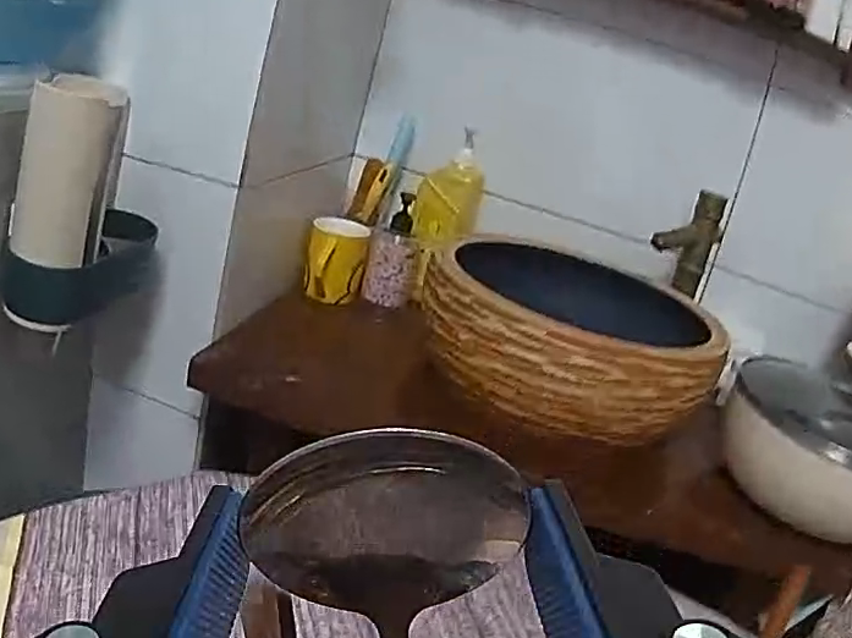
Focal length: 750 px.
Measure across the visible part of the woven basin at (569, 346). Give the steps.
True size ≈ 35.3 cm
Opposite edges: (418, 310), (718, 387)
Apparent size = √((718 − 418)² + (387 − 310)²) = 310 px
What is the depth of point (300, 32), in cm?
81.7
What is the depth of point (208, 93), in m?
0.784
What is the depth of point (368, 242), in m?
1.050
